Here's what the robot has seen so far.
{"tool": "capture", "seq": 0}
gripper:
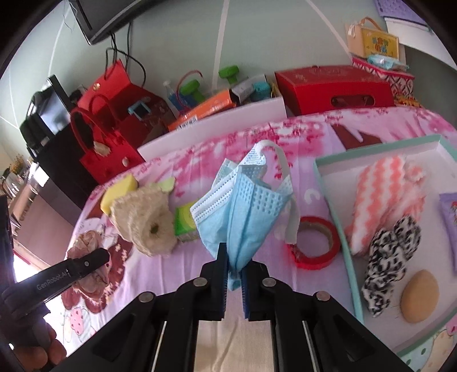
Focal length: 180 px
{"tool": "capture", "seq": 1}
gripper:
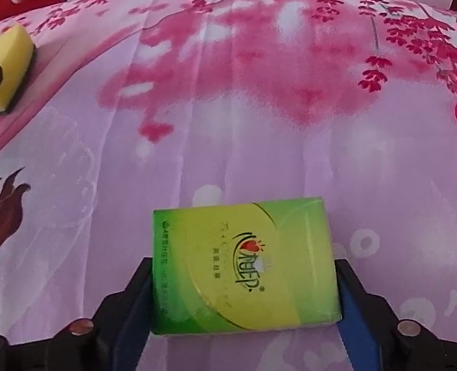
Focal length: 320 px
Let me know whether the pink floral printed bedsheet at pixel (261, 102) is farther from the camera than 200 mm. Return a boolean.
False
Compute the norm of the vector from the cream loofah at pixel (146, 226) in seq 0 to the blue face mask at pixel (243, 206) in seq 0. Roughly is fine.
Around 149 mm.
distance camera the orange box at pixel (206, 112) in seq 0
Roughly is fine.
Around 387 mm.
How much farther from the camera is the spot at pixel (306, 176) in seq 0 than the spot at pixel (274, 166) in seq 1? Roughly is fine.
75 mm.
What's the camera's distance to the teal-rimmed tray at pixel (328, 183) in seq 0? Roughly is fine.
Around 194 mm.
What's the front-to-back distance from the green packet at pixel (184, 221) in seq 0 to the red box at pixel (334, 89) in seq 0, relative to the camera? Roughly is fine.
Around 102 mm.
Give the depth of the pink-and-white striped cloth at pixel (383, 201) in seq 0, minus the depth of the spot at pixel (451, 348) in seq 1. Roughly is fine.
42 mm.
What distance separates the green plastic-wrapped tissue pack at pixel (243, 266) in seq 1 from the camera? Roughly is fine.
Around 104 mm.
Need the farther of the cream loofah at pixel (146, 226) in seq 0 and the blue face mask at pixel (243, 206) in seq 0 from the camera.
The cream loofah.
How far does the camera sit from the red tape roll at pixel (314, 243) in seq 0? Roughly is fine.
Around 161 mm.
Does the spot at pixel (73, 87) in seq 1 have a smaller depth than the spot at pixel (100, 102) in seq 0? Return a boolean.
True
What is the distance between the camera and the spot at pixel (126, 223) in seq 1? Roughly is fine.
Around 137 mm.
